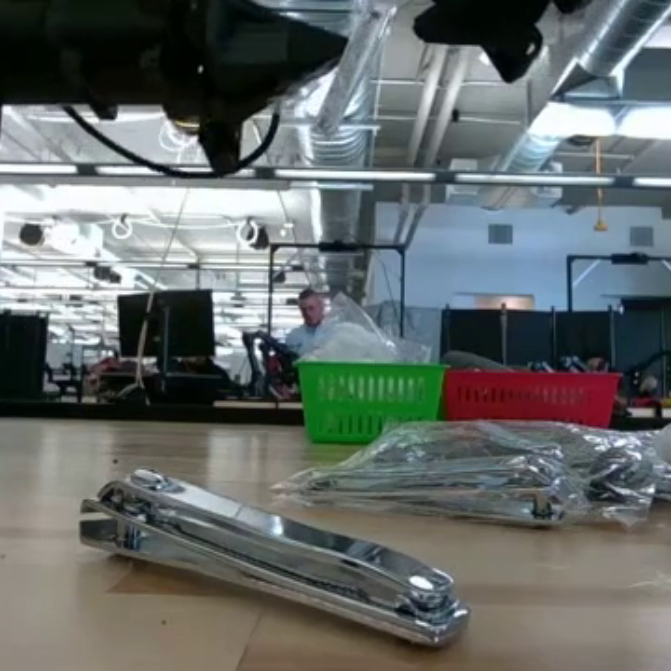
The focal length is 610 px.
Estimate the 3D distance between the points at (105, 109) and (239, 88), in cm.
7.8
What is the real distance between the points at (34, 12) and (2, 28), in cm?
1.8
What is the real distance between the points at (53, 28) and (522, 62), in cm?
28.1
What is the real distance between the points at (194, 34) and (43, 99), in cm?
10.2
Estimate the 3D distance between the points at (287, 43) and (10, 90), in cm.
15.4
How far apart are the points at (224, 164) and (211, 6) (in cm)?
11.4
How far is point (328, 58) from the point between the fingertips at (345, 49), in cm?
1.2
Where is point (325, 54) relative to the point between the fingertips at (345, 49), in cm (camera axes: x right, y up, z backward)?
-1.1, -0.7, 0.8
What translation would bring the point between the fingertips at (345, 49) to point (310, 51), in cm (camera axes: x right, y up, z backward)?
-1.9, -0.6, 1.0
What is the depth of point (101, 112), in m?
0.35
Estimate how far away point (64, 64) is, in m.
0.31
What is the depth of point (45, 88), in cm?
32.9
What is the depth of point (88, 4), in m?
0.31
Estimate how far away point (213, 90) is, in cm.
34.2
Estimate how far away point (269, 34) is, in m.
0.32
